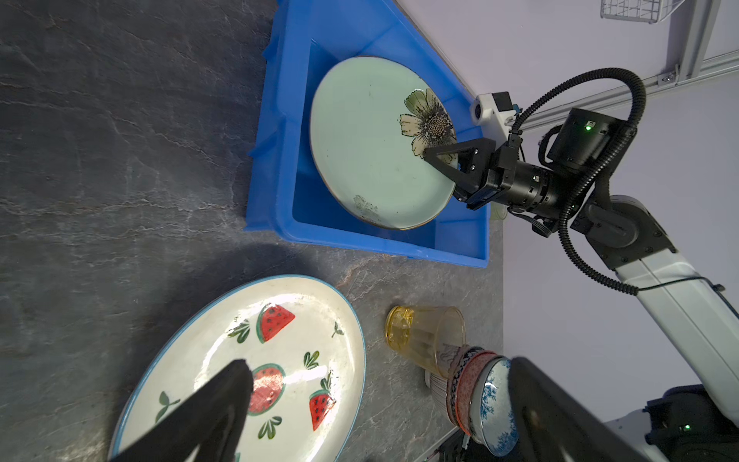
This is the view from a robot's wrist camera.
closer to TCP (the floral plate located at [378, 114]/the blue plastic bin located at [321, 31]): the floral plate
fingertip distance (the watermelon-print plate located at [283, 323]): 178 millimeters
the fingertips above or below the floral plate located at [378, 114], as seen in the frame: below
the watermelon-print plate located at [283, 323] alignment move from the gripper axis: left 84 millimeters; down 99 millimeters
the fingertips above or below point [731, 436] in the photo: above
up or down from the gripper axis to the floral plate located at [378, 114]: up
